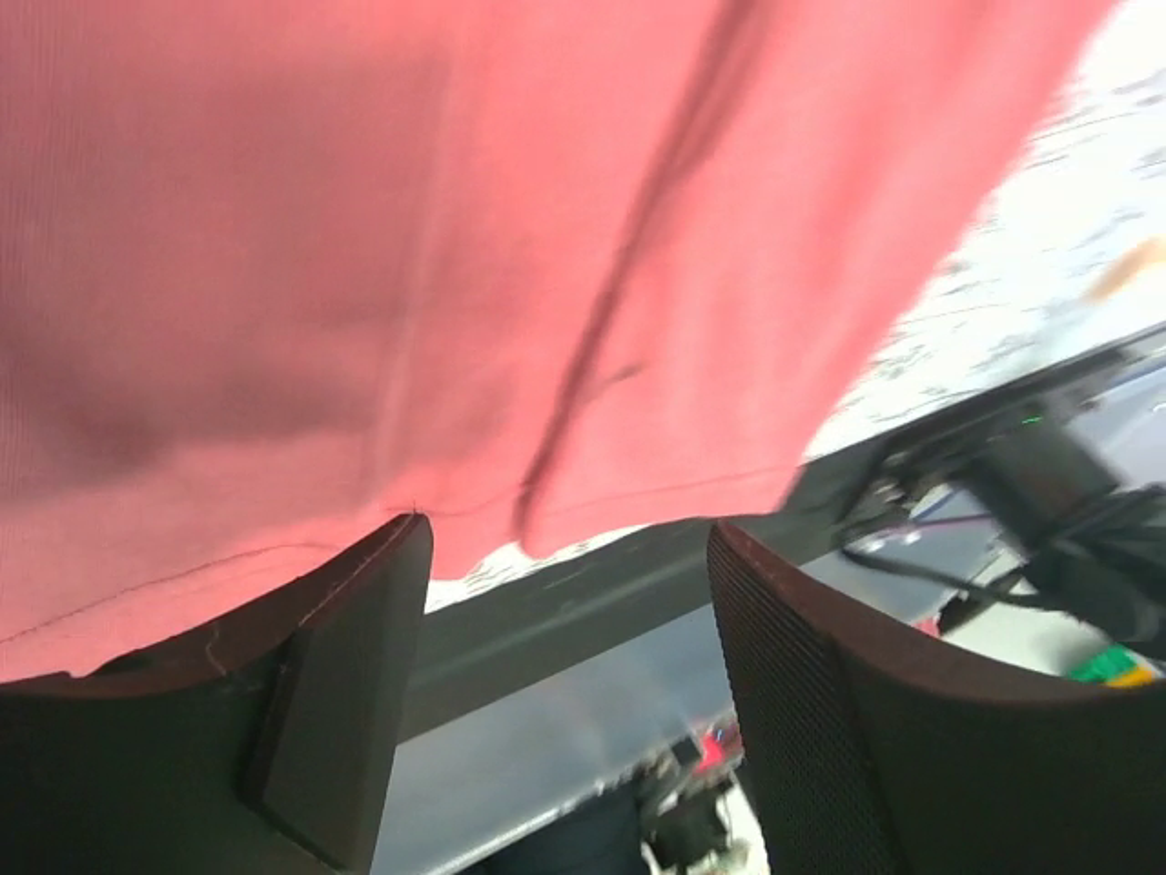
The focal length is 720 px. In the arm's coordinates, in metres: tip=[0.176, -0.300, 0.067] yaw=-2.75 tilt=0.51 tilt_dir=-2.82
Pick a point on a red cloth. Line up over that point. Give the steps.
Red cloth: at (540, 272)
Going straight down, the gripper lands at: (462, 372)
Offset right in the image ≈ 0.022 m
Offset up in the image ≈ 0.024 m
Image right, in the arm's axes = (cos(yaw), sin(yaw)) = (cos(-2.75), sin(-2.75)) = (-0.924, -0.382)
Image up, in the arm's axes = (-sin(yaw), cos(yaw)) = (0.382, -0.924)
Move = offset right × image right + offset up × image up = 0.022 × (-0.924, -0.382) + 0.024 × (0.382, -0.924) = (-0.011, -0.031) m
New position = tip + move = (0.176, -0.300) + (-0.011, -0.031) = (0.165, -0.331) m
Length of the move = √((-0.011)² + (-0.031)²) = 0.033 m
Lined up before the move (within 0.02 m)? 0.033 ≥ 0.02, so no
